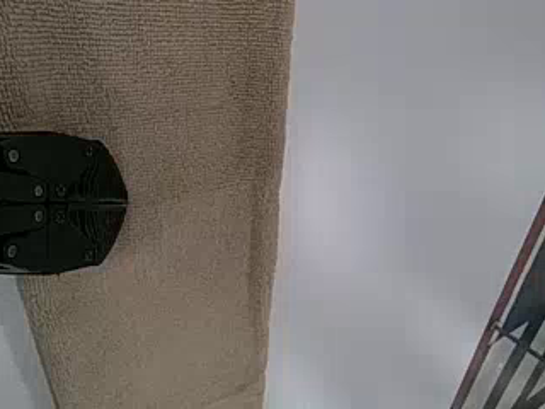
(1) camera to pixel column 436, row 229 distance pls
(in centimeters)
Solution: 38.5 cm, roughly.
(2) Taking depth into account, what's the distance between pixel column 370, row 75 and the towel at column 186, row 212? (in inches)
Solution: It comes to 6.0 in.
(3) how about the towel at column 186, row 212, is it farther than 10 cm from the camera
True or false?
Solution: True
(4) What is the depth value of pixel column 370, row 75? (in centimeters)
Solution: Around 25.0 cm.
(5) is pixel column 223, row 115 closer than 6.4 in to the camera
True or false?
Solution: False
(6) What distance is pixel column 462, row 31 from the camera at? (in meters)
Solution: Depth: 0.276 m.
